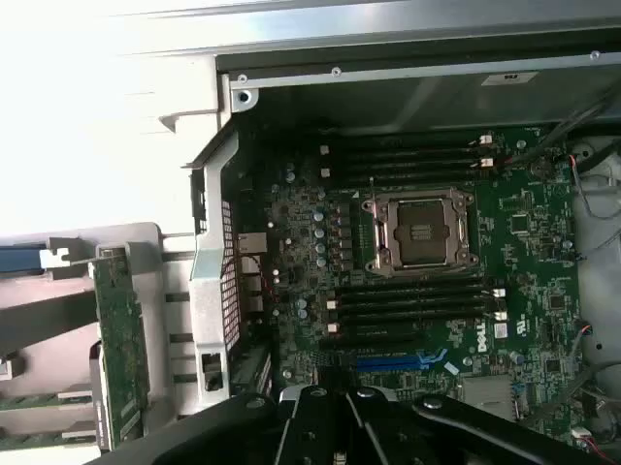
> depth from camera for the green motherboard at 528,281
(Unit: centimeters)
34.8
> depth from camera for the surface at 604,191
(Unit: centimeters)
36.3
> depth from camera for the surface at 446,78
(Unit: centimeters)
23.9
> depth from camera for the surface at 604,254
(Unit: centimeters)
36.4
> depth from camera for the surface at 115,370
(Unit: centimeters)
30.0
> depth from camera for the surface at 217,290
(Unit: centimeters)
20.0
